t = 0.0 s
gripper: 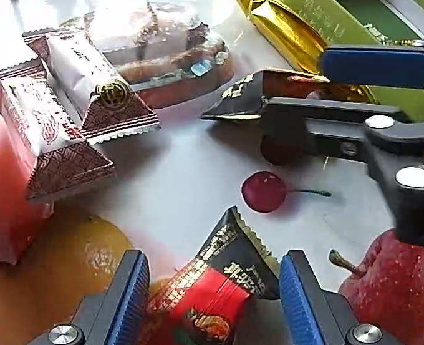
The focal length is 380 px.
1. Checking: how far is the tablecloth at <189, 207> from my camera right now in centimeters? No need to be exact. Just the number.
15
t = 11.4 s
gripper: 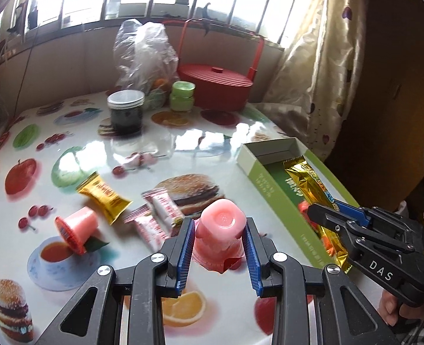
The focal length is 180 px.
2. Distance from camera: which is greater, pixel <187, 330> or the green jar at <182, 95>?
green jar at <182, 95>
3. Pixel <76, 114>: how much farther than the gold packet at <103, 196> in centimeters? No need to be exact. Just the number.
14
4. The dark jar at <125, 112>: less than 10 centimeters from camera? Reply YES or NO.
NO.
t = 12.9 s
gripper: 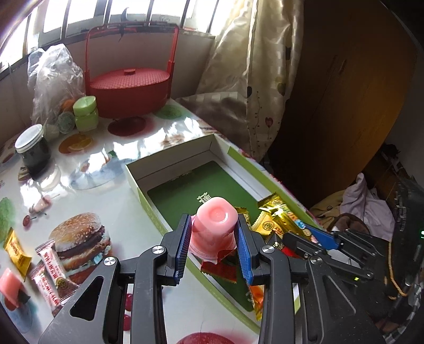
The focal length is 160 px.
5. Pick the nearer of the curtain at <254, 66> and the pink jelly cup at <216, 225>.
pink jelly cup
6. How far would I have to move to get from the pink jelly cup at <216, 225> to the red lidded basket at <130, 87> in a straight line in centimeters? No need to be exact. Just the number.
31
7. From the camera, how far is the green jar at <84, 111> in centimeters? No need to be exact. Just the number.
22
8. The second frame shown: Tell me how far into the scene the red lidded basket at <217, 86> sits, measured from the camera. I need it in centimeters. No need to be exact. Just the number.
39
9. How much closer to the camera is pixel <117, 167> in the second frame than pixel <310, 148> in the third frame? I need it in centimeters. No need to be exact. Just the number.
51
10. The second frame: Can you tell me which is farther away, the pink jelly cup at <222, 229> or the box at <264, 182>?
box
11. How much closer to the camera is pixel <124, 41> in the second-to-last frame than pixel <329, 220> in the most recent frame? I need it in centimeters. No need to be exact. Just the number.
34
